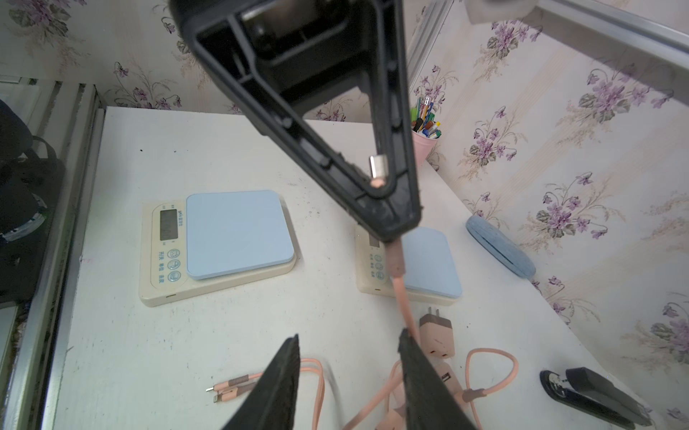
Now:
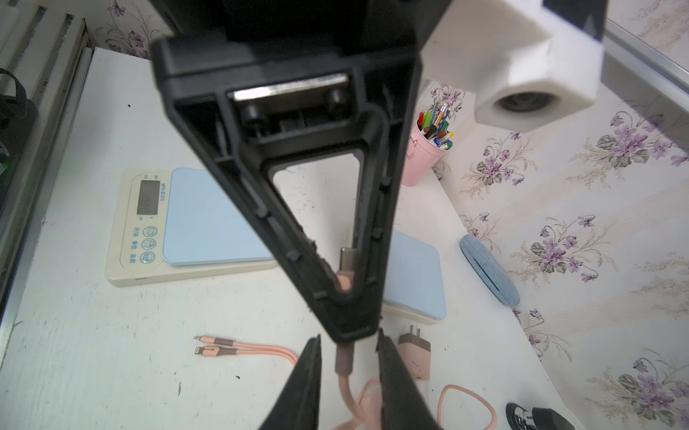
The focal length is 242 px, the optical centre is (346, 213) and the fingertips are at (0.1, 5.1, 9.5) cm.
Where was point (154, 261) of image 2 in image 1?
[180, 279]
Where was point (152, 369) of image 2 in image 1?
[191, 375]
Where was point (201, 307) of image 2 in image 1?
[228, 315]
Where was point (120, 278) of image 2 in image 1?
[153, 297]
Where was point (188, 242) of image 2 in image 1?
[208, 257]
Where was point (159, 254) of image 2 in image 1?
[184, 272]
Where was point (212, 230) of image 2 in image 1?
[229, 243]
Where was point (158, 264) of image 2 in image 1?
[184, 281]
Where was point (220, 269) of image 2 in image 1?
[240, 278]
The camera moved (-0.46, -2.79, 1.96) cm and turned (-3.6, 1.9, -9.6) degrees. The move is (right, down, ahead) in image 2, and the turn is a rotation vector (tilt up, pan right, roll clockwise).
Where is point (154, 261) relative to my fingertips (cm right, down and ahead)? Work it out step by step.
Match in image 1: (180, 279)
Lens distortion: small, but non-square pixels can throw off triangulation
Depth by eye ≈ 25.4 cm
Right of the camera ≈ -20.3 cm
Down from the camera ≈ 4.7 cm
From the fingertips = (right, down, depth) − fingertips = (-20.3, 4.7, 25.4) − (0.1, 5.1, 9.5) = (-20.4, -0.4, 15.9) cm
Between the fingers? no
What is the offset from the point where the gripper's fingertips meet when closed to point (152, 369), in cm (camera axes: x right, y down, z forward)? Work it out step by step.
Match in image 1: (191, 375)
Lens distortion: small
Corrected for the turn = (191, 375) rotated by (3.6, -1.9, 9.6) degrees = (162, 329)
Shift in y = 329 − 369 = -40 px
Pixels from centre = 329 − 213 = 116 px
Depth = (focal length × move down − pixels from centre × move ahead) ÷ shift = (242 × (-2.79) − 116 × 1.96) ÷ (-40) = (-675.18 − 227.36) ÷ (-40) = -902.54 ÷ (-40) = 22.6 cm
Right of the camera ≈ -18.2 cm
Down from the camera ≈ 13.7 cm
From the fingertips = (right, down, depth) − fingertips = (-18.2, 13.7, 22.6) − (0.1, 5.1, 9.5) = (-18.3, 8.6, 13.1) cm
Between the fingers? no
